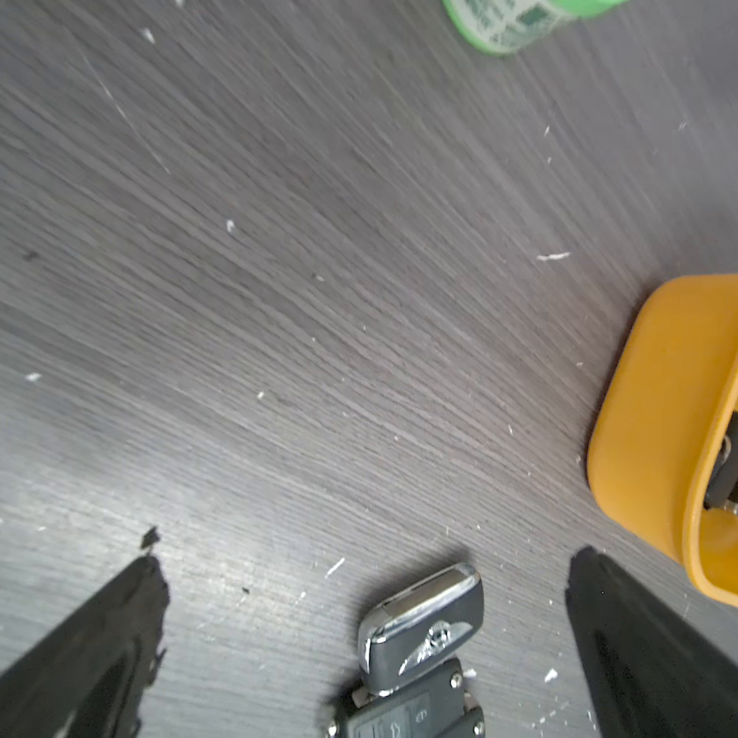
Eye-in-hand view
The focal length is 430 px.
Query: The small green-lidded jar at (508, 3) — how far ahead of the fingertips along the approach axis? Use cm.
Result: 12.7
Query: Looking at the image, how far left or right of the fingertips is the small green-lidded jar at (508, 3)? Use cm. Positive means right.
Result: 5.3
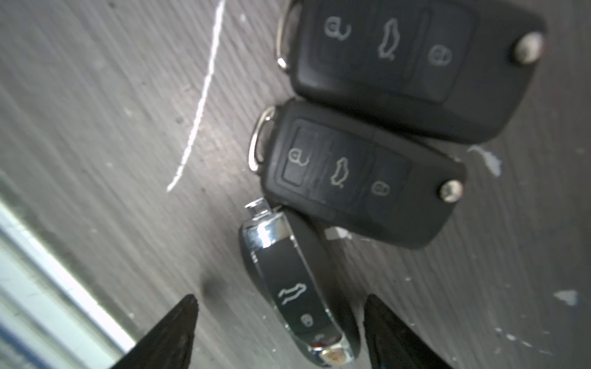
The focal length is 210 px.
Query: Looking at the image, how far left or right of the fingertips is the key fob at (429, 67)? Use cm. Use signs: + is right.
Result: 3.6
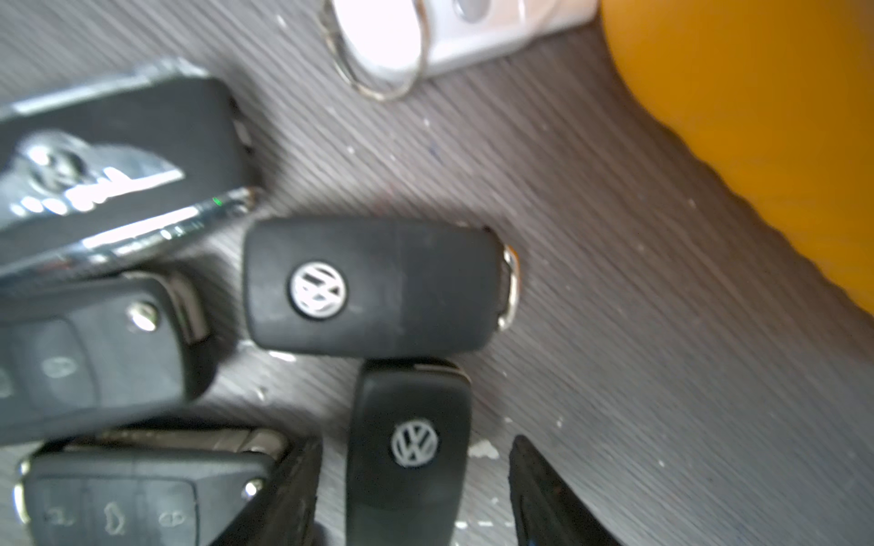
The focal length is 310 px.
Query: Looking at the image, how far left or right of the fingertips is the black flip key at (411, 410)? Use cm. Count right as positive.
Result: -0.4
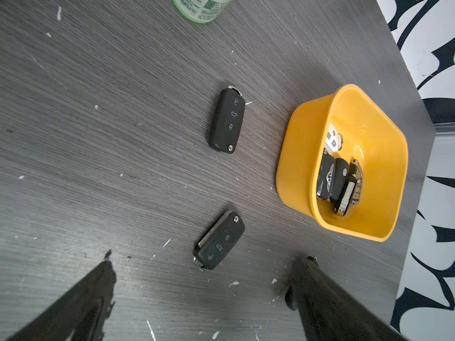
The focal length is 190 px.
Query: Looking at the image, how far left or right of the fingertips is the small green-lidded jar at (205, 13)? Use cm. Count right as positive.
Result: 0.4
